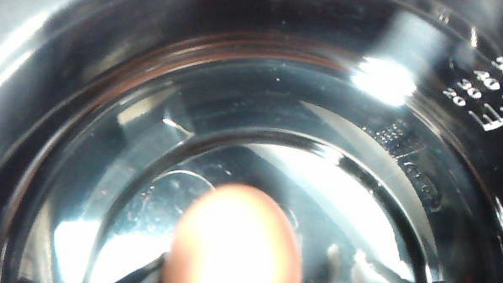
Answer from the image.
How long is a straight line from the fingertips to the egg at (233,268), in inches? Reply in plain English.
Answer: Right now, the egg at (233,268) is 1.2 in from the gripper tips.
